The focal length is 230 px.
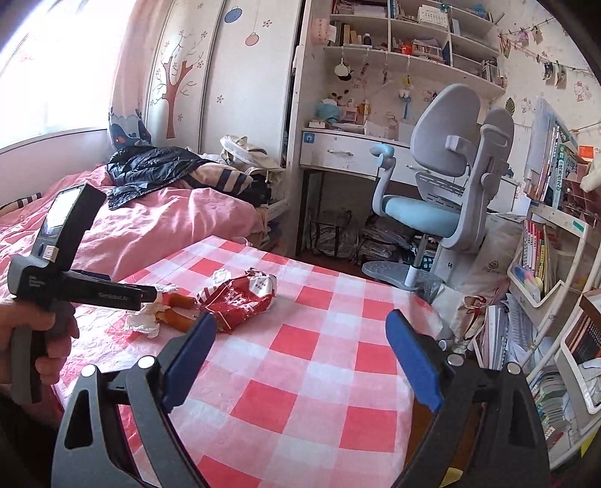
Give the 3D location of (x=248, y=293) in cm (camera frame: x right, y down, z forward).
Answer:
(-8.0, 6.3, 34.7)

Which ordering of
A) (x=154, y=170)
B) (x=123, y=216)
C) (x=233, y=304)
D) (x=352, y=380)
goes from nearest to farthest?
1. (x=352, y=380)
2. (x=233, y=304)
3. (x=123, y=216)
4. (x=154, y=170)

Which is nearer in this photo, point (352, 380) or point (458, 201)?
point (352, 380)

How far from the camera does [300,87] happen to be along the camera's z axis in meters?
0.930

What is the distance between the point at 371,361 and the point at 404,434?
11.3 centimetres

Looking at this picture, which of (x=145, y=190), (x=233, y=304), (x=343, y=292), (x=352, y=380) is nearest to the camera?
(x=352, y=380)

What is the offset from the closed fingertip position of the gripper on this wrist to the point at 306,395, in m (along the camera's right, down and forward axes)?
(0.006, 0.120, 0.091)

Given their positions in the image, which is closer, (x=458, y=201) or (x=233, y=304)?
(x=233, y=304)

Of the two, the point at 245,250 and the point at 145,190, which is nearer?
the point at 245,250

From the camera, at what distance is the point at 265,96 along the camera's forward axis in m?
1.038

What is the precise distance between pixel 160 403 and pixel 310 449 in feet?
0.587

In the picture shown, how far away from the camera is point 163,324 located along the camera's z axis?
28.1cm

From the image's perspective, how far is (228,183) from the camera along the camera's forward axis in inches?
31.50

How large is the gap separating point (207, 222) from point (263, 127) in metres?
0.785

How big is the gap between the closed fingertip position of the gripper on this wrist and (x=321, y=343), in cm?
19.2

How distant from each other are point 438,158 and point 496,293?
1.769 feet

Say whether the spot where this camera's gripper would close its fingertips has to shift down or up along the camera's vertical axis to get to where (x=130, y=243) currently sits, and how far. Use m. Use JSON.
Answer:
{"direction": "up", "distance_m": 0.057}

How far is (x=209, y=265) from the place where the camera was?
44.7 cm

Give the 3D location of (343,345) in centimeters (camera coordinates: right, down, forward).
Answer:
(6.0, 12.7, 29.5)

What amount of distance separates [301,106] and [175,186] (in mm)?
737

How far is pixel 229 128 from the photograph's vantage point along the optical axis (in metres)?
1.171

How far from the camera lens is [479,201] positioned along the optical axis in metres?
0.492

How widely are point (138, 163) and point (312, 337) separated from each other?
4.039 ft

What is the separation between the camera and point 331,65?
1.168m

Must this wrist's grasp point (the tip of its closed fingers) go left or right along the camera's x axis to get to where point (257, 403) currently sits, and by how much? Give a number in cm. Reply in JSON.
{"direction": "left", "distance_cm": 4.6}

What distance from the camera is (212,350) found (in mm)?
262

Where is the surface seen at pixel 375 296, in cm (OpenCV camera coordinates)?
(13.7, 8.1, 40.3)
